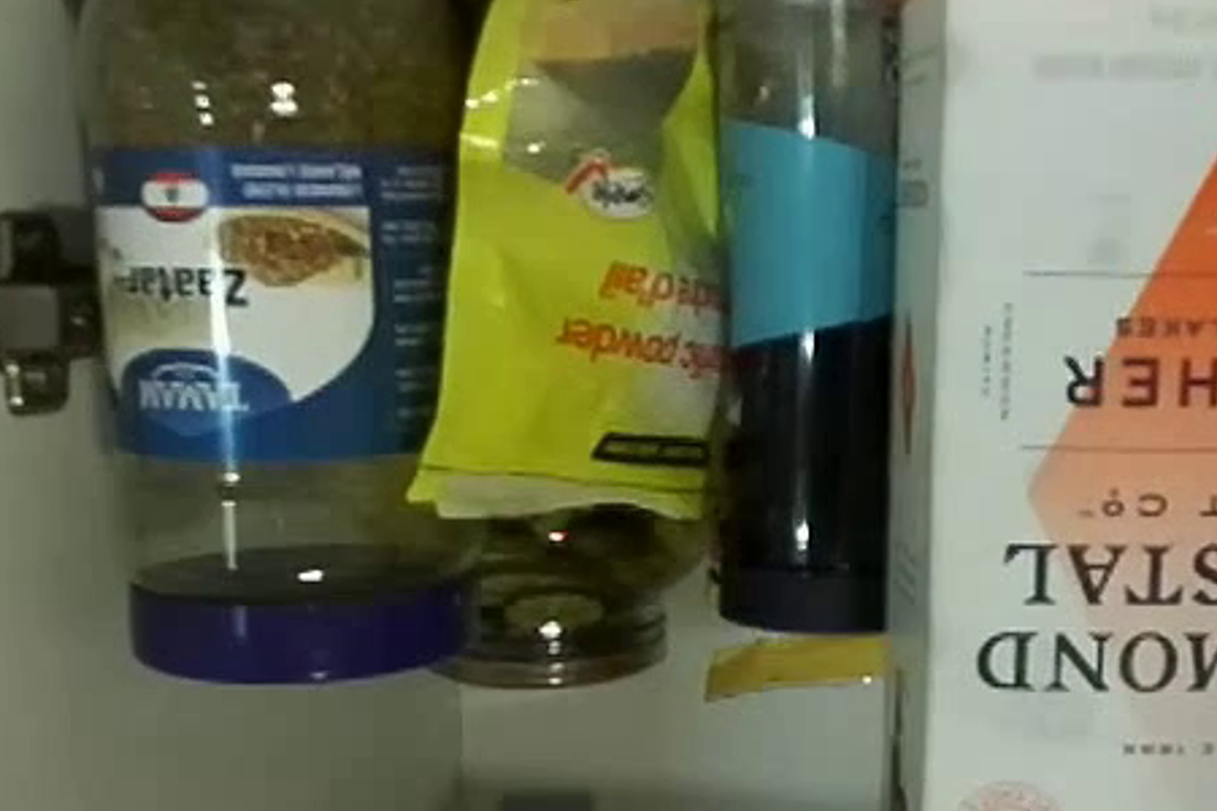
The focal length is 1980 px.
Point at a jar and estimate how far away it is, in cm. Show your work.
Pixel: (263, 52)
Endpoints: (103, 316), (439, 312)
Apparent span = √((439 - 103)² + (316 - 312)²) = 336 px
Physical span ≈ 8.2 cm
Depth = focal length × physical span / apparent span = 1980 × 8.2 / 336 = 48.3 cm
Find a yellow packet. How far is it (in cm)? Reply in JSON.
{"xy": [588, 241], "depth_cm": 50.7}
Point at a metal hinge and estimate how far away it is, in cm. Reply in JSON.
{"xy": [12, 314], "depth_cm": 48.7}
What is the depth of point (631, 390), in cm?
53.1
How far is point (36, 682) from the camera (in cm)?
53.0
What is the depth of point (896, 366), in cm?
50.8
